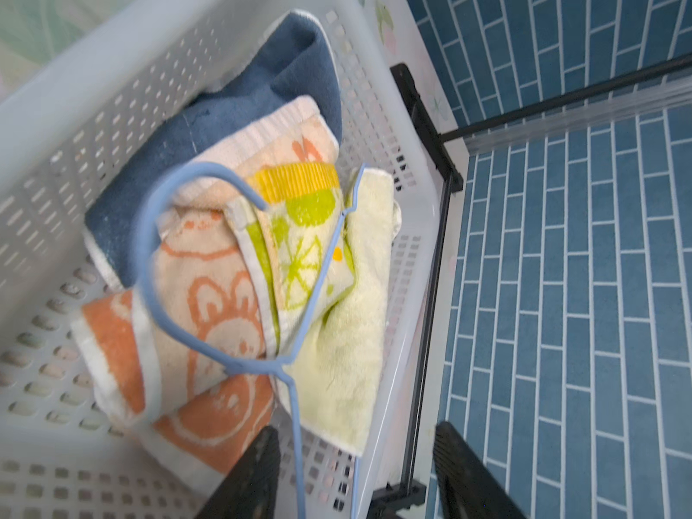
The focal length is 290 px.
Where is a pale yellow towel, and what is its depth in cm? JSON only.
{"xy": [348, 315], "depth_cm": 23.9}
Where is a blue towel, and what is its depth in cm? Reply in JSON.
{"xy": [245, 104], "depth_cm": 21.0}
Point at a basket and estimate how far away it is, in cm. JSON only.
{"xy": [20, 180], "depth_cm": 9.4}
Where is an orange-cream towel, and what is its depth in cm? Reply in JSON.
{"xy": [201, 304], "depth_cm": 15.1}
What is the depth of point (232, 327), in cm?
16.0
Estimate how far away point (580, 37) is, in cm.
55.0
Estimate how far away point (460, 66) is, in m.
0.645
